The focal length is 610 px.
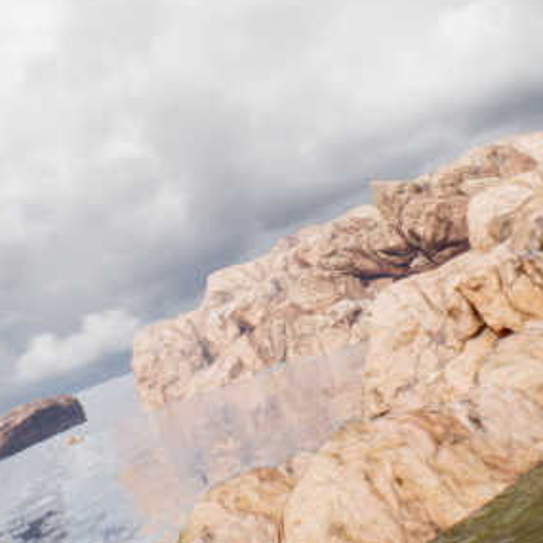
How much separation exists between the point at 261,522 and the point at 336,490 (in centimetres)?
1206

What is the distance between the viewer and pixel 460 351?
249 ft

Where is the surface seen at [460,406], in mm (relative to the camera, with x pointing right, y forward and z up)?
(10896, 36627, -7679)

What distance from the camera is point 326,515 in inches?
1168

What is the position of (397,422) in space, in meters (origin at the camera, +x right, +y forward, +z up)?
(6.75, 34.12, -7.99)

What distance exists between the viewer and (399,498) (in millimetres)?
29635

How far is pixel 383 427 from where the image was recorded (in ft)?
111

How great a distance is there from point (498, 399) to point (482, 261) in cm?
3592

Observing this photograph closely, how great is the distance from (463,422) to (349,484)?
879 cm

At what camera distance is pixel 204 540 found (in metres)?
37.7

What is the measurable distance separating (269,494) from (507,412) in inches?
1045

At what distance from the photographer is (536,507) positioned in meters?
23.9

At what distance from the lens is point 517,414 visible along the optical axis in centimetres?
3679

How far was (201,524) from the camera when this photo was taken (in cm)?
5382

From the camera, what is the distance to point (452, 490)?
30.3m

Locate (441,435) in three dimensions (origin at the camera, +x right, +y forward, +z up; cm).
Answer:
(885, 3325, -845)

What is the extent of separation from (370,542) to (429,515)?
119 inches
